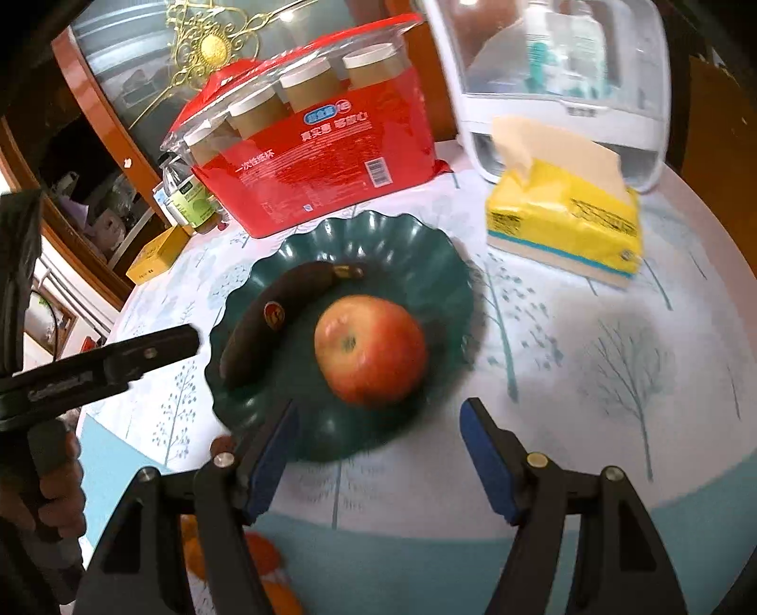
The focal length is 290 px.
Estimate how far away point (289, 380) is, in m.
0.22
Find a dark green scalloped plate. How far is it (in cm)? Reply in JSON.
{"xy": [414, 265], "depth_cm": 24.4}
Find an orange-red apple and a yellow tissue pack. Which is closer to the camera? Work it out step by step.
Orange-red apple: at (372, 355), depth ≈ 15.0 cm
Yellow tissue pack: at (561, 208), depth ≈ 17.1 cm
Comparison: 15.0 < 17.1
Closer to the camera: orange-red apple
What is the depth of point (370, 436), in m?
0.16
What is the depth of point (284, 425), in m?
0.10
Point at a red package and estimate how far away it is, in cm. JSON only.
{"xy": [364, 144], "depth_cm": 27.3}
